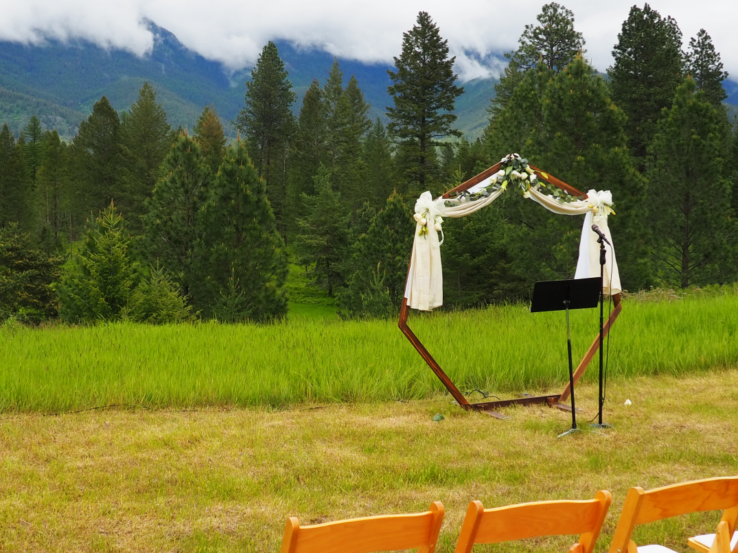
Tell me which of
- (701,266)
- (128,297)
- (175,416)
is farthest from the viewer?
(701,266)

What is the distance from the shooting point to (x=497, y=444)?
21.8 ft

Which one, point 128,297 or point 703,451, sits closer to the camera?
point 703,451

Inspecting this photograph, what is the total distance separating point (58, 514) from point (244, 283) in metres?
18.6

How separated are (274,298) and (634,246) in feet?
35.2

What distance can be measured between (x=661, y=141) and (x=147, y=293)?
1744 centimetres

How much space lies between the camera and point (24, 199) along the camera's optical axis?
4988 cm

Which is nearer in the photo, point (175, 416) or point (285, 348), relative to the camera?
point (175, 416)

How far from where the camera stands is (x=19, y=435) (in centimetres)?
621

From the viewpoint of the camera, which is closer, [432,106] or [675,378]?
[675,378]

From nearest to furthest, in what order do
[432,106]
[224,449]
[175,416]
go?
1. [224,449]
2. [175,416]
3. [432,106]

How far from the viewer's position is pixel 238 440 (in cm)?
645

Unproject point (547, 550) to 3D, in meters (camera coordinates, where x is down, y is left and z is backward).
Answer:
(1.52, -0.97, -4.25)

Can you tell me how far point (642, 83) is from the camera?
131 ft

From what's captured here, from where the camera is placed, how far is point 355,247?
91.0 feet

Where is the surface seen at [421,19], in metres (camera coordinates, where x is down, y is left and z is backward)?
(-12.84, -2.55, -37.70)

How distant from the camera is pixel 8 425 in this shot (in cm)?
651

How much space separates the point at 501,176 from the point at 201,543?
5264 millimetres

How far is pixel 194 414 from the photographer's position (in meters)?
7.50

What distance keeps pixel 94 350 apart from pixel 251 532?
5.98 metres

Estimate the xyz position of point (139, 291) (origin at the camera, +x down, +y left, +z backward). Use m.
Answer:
(0.45, 6.60, -20.77)

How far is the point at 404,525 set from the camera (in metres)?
2.33

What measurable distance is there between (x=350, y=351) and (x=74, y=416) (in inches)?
150
